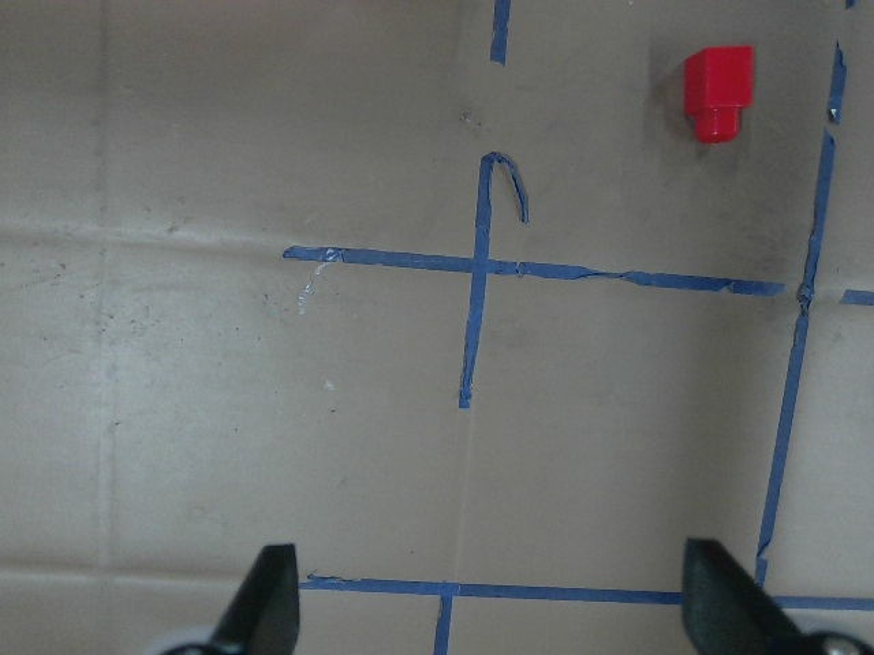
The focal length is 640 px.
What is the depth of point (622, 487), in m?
0.469
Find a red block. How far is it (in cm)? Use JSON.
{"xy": [717, 71], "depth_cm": 39.9}
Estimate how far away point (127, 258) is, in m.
0.422
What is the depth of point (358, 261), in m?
0.432
